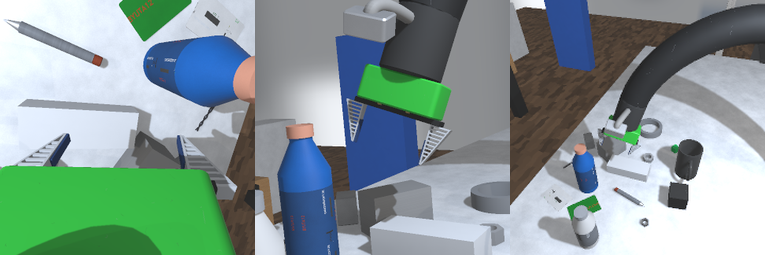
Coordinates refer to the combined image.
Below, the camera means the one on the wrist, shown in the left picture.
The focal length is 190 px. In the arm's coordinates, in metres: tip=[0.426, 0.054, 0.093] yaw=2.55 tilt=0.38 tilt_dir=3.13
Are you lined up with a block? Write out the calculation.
Block: at (77, 122)
Spot straight below the gripper: (106, 98)
Offset right in the picture ≈ -0.037 m
Offset up in the picture ≈ -0.020 m
Picture right, in the arm's axes = (cos(yaw), sin(yaw)) = (cos(2.55), sin(2.55)) = (-0.830, 0.558)
Picture up, in the arm's axes = (-sin(yaw), cos(yaw)) = (-0.558, -0.830)
Move = offset right · picture right + offset up · picture up = -0.037 · (-0.830, 0.558) + (-0.020) · (-0.558, -0.830) = (0.042, -0.004) m
Target = tip + move = (0.426, 0.054) + (0.042, -0.004) = (0.468, 0.050) m
Distance to move = √(0.042² + (-0.004)²) = 0.042 m
Lined up (within 0.02 m)? 0.042 ≥ 0.02, so no
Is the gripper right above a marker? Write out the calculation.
Marker: at (54, 42)
Spot straight below the gripper: (106, 98)
Offset right in the picture ≈ -0.053 m
Offset up in the picture ≈ 0.070 m
Picture right, in the arm's axes = (cos(yaw), sin(yaw)) = (cos(2.55), sin(2.55)) = (-0.830, 0.558)
Picture up, in the arm's axes = (-sin(yaw), cos(yaw)) = (-0.558, -0.830)
Move = offset right · picture right + offset up · picture up = -0.053 · (-0.830, 0.558) + 0.070 · (-0.558, -0.830) = (0.005, -0.088) m
Target = tip + move = (0.426, 0.054) + (0.005, -0.088) = (0.431, -0.034) m
Distance to move = √(0.005² + (-0.088)²) = 0.088 m
Lined up (within 0.02 m)? 0.088 ≥ 0.02, so no
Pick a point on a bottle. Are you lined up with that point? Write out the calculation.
Bottle: at (216, 72)
Spot straight below the gripper: (106, 98)
Offset right in the picture ≈ 0.066 m
Offset up in the picture ≈ 0.048 m
Picture right, in the arm's axes = (cos(yaw), sin(yaw)) = (cos(2.55), sin(2.55)) = (-0.830, 0.558)
Picture up, in the arm's axes = (-sin(yaw), cos(yaw)) = (-0.558, -0.830)
Move = offset right · picture right + offset up · picture up = 0.066 · (-0.830, 0.558) + 0.048 · (-0.558, -0.830) = (-0.082, -0.003) m
Target = tip + move = (0.426, 0.054) + (-0.082, -0.003) = (0.344, 0.051) m
Distance to move = √((-0.082)² + (-0.003)²) = 0.082 m
Lined up (within 0.02 m)? 0.082 ≥ 0.02, so no
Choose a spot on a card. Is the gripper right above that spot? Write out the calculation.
Card: at (156, 1)
Spot straight below the gripper: (106, 98)
Offset right in the picture ≈ 0.070 m
Offset up in the picture ≈ 0.122 m
Picture right, in the arm's axes = (cos(yaw), sin(yaw)) = (cos(2.55), sin(2.55)) = (-0.830, 0.558)
Picture up, in the arm's axes = (-sin(yaw), cos(yaw)) = (-0.558, -0.830)
Move = offset right · picture right + offset up · picture up = 0.070 · (-0.830, 0.558) + 0.122 · (-0.558, -0.830) = (-0.126, -0.062) m
Target = tip + move = (0.426, 0.054) + (-0.126, -0.062) = (0.300, -0.008) m
Distance to move = √((-0.126)² + (-0.062)²) = 0.140 m
Lined up (within 0.02 m)? 0.140 ≥ 0.02, so no
